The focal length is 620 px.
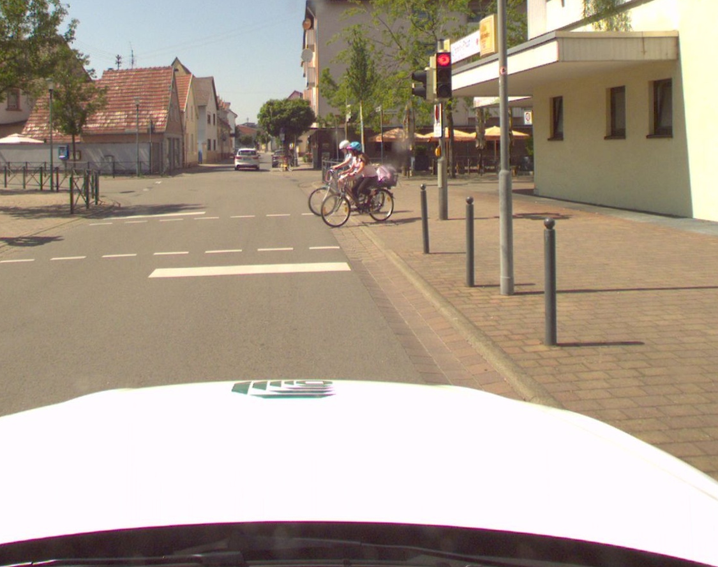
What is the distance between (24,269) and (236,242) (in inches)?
120

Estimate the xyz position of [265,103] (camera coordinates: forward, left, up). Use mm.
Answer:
(41487, 6633, 12273)

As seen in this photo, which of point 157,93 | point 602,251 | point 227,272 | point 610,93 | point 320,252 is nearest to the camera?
point 227,272

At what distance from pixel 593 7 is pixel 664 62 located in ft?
6.97

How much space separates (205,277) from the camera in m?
7.20

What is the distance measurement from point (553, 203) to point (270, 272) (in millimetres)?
8155

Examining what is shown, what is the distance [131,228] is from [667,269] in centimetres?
869

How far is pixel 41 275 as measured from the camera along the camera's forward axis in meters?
7.47

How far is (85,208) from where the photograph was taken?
16136mm

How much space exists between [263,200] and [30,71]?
699 cm

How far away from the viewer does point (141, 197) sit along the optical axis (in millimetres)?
20653

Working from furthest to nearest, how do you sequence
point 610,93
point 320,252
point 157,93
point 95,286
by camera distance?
point 157,93, point 610,93, point 320,252, point 95,286

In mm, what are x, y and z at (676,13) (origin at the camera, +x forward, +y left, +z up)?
(10515, -5262, 4492)

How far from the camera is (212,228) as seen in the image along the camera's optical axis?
1112 cm

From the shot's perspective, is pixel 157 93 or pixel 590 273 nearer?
pixel 590 273

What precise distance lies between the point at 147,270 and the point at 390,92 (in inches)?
645

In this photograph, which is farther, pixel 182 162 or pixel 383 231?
pixel 182 162

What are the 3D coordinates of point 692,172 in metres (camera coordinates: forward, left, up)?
(10.78, -5.32, 1.86)

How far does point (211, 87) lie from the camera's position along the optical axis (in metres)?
62.4

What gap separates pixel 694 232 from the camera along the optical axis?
927 cm

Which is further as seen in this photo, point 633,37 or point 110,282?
point 633,37

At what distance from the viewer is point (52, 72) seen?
14692 millimetres

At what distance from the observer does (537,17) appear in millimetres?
14846
